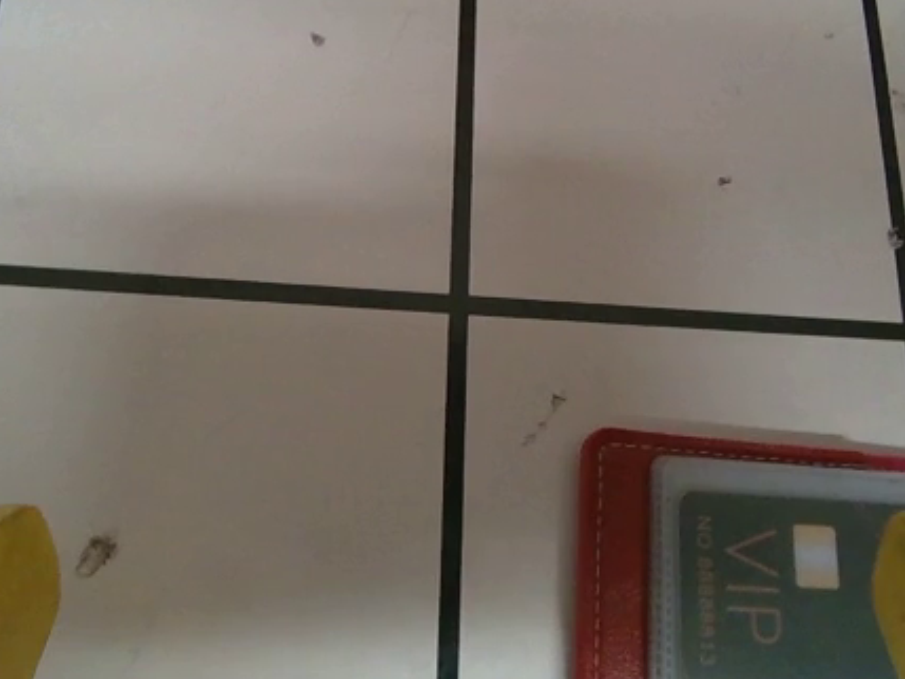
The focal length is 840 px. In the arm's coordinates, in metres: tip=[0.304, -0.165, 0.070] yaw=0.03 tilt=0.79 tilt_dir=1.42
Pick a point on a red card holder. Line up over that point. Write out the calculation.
Red card holder: at (614, 458)
Spot straight below the gripper: (402, 537)
Error right in the image: about 0.040 m
Error up in the image: about 0.014 m
Image right, in the arm's axes = (cos(yaw), sin(yaw)) = (cos(0.03), sin(0.03)) = (1.000, 0.030)
Image up, in the arm's axes = (-sin(yaw), cos(yaw)) = (-0.030, 1.000)
Move = error right * image right + error up * image up = 0.040 * (1.000, 0.030) + 0.014 * (-0.030, 1.000) = (0.040, 0.015) m
New position = tip + move = (0.304, -0.165) + (0.040, 0.015) = (0.344, -0.150) m
Distance to move = sqrt(0.040^2 + 0.015^2) = 0.043 m
Lined up before the move (within 0.02 m)? 0.043 >= 0.02, so no
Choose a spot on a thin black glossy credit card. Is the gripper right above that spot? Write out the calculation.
Thin black glossy credit card: at (783, 665)
Spot straight below the gripper: (402, 537)
Error right in the image: about 0.071 m
Error up in the image: about -0.023 m
Image right, in the arm's axes = (cos(yaw), sin(yaw)) = (cos(0.03), sin(0.03)) = (1.000, 0.030)
Image up, in the arm's axes = (-sin(yaw), cos(yaw)) = (-0.030, 1.000)
Move = error right * image right + error up * image up = 0.071 * (1.000, 0.030) + (-0.023) * (-0.030, 1.000) = (0.072, -0.021) m
New position = tip + move = (0.304, -0.165) + (0.072, -0.021) = (0.376, -0.186) m
Distance to move = sqrt(0.072^2 + (-0.021)^2) = 0.075 m
Lined up (within 0.02 m)? 0.075 >= 0.02, so no
